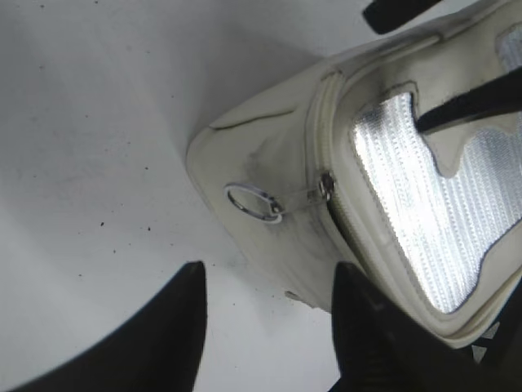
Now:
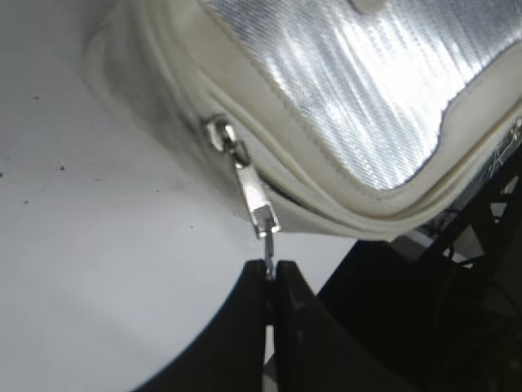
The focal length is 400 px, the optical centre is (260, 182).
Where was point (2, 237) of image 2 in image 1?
[84, 278]
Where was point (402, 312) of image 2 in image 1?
out of view
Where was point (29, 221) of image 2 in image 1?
[110, 269]
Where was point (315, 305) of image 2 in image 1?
on the gripper
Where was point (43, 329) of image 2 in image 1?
hidden
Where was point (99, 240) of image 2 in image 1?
hidden
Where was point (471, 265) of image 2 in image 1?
out of view
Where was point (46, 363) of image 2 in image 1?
out of view
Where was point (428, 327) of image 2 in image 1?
out of view
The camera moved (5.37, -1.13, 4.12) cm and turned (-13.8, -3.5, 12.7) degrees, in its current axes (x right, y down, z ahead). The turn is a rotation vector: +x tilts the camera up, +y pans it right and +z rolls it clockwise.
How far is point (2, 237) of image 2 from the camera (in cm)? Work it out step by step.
Same point in image 1: (84, 278)
Lens distortion: small
Corrected for the turn = (84, 278) rotated by (13.8, 3.5, -12.7) degrees = (132, 211)
Shift in x = 132 − 2 = 130 px
Pixels from centre = 132 − 260 = -128 px
Depth = (focal length × move right − pixels from centre × move ahead) / shift = (400 × 5.37 − (-128) × 4.12) / 130 = (2148 − (-527.36)) / 130 = 2675.36 / 130 = 20.6 cm
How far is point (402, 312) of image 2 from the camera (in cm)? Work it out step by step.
Same point in image 1: out of view, so can't triangulate
Depth ≈ 48.8 cm
